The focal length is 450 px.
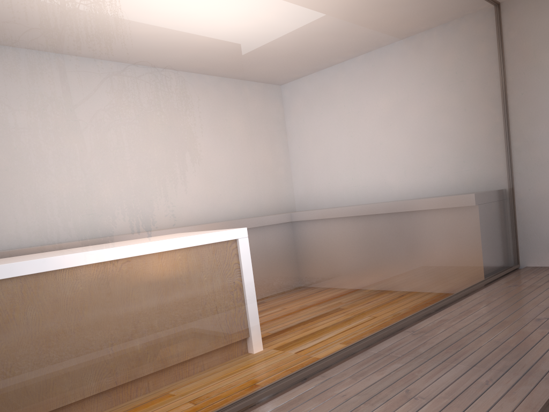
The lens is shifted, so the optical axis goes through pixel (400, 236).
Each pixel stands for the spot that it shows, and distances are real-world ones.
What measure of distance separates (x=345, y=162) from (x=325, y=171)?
0.17 meters

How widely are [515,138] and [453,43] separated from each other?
3.83 feet

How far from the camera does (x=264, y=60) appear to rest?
82.2 inches

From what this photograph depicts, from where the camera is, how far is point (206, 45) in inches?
73.3

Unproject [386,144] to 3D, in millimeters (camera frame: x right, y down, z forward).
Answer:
(-104, -571, 2786)

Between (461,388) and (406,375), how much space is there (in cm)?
31

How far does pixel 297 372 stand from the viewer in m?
2.20

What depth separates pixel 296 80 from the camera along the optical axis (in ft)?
7.32

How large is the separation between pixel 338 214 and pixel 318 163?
0.30 m

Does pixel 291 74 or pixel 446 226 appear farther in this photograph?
pixel 446 226

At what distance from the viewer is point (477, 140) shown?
3742 millimetres

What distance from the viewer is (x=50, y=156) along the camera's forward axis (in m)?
1.43

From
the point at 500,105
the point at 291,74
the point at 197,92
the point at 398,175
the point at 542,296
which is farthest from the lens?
the point at 500,105

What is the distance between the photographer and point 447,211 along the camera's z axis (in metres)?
3.35

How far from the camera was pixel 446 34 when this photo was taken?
133 inches

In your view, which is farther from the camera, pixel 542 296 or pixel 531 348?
pixel 542 296

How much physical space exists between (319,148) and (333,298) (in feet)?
2.59

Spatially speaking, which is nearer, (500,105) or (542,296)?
(542,296)

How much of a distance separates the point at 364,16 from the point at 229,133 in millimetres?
1224

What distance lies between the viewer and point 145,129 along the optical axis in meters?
1.66

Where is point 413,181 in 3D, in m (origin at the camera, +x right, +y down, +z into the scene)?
(0.07, -0.37, 3.00)

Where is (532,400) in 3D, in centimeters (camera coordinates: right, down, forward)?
(51, 62, 171)

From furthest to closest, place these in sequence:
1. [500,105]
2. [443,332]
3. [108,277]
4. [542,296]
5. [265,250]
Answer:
[500,105], [542,296], [443,332], [265,250], [108,277]
